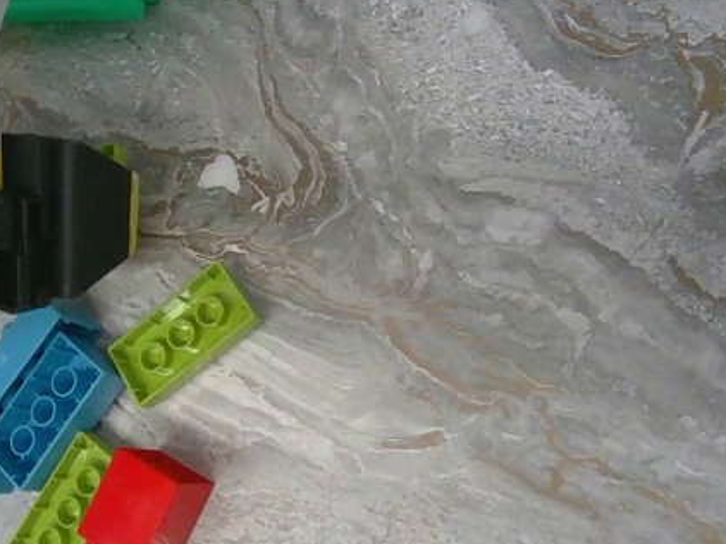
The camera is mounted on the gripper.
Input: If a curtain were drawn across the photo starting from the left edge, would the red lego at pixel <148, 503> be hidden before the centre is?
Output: yes
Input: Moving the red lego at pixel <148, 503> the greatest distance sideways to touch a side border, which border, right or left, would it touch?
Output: right
